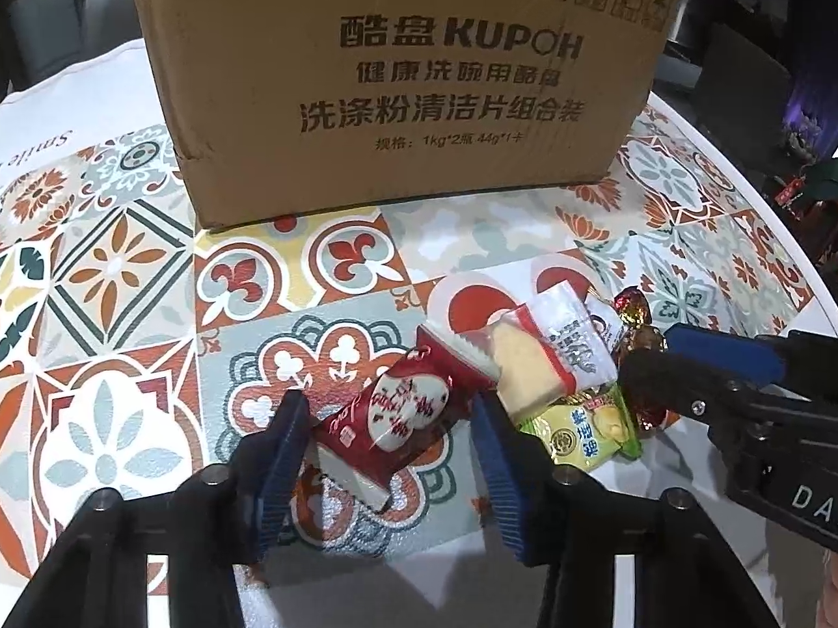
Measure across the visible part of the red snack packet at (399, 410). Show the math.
Real size ≈ 6.1 cm
Edge pixels: (335, 481), (465, 340)
Size in pixels = √((465 − 335)² + (481 − 340)²) = 192 px
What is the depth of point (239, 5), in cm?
9.4
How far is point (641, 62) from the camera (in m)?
0.14
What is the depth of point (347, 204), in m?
0.18
